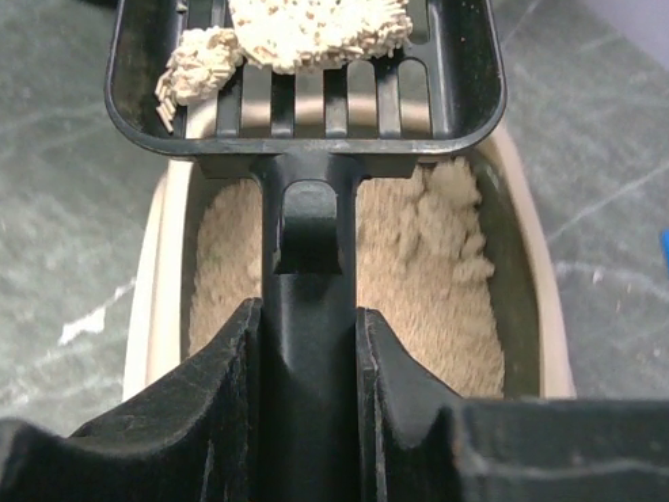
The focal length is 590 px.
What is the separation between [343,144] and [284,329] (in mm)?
47

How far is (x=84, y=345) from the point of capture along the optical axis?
0.426 m

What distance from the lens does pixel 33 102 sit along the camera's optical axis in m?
0.495

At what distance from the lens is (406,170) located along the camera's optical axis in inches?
5.95

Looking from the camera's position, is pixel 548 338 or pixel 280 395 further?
pixel 548 338

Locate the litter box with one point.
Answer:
(149, 289)

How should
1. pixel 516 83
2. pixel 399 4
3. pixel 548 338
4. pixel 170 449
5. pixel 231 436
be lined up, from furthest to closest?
pixel 516 83 > pixel 548 338 > pixel 399 4 > pixel 231 436 > pixel 170 449

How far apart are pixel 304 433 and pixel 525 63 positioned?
1.814ft

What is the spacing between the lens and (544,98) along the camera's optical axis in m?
0.569

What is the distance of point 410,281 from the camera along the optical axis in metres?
0.459

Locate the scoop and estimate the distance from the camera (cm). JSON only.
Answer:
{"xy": [306, 99], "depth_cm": 16.6}

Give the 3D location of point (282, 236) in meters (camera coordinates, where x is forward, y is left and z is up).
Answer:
(0.122, 0.011, 0.003)

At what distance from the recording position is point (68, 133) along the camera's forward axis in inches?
19.21

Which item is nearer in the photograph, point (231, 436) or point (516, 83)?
point (231, 436)

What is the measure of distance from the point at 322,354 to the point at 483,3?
0.346 ft

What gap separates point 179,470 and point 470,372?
393 millimetres

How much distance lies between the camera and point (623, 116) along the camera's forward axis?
1.881 feet

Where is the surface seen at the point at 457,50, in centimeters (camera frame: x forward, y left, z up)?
(17.1, -3.6, 5.9)

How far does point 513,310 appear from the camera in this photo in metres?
0.427
